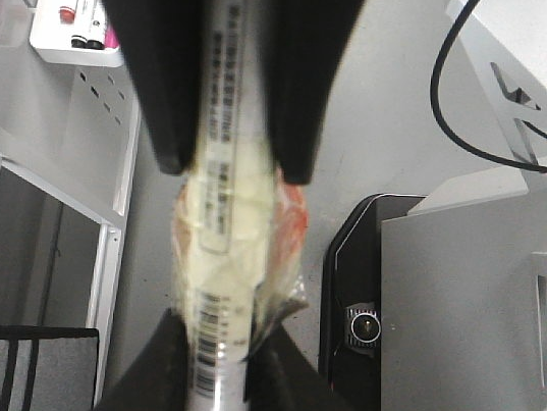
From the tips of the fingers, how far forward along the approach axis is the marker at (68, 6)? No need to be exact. About 41 cm.
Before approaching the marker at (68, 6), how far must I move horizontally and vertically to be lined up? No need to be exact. 14 cm left, then 8 cm up.
